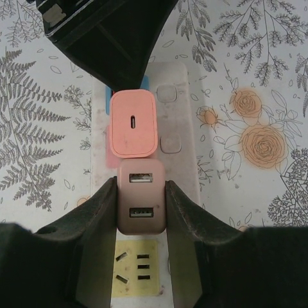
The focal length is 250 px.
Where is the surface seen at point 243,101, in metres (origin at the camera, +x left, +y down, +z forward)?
(-0.083, -0.048, 0.236)

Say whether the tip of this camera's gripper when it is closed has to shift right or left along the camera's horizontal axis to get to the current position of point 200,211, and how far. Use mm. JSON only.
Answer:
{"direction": "right", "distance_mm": 25}

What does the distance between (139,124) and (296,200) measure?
159 mm

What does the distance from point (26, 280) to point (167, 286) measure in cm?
15.4

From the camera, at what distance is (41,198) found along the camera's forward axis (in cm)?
20.9

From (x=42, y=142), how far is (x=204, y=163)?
0.144 metres

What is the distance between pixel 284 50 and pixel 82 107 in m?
0.203

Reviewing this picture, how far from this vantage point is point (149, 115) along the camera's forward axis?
5.79 inches

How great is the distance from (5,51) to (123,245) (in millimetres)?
214

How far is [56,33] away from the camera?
0.118 m

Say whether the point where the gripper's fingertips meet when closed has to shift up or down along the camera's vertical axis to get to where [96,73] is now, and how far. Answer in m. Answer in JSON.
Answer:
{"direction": "up", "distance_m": 0.069}

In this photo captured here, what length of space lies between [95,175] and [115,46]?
8.8cm

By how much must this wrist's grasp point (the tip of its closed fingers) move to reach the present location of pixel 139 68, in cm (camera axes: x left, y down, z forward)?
(0.3, -7.7, 2.3)

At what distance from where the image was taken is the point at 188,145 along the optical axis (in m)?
0.193

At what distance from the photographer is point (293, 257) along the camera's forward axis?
3.3 cm

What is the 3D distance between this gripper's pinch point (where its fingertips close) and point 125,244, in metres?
0.050

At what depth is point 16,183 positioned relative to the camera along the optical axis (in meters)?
0.211

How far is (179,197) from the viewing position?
112 millimetres

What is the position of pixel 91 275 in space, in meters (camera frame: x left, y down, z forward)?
(0.016, 0.031, 0.064)

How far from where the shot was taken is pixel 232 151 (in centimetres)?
22.5

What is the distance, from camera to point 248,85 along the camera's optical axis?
24.0 centimetres

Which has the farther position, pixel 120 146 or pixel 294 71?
pixel 294 71

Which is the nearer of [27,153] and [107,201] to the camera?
[107,201]

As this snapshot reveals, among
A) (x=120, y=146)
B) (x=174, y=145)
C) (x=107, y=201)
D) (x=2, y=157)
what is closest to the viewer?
(x=107, y=201)

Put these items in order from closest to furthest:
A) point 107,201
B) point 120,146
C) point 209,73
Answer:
point 107,201 → point 120,146 → point 209,73

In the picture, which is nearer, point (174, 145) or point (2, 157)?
point (174, 145)

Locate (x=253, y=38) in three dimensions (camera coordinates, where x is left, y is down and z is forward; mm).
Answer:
(-98, -114, 251)
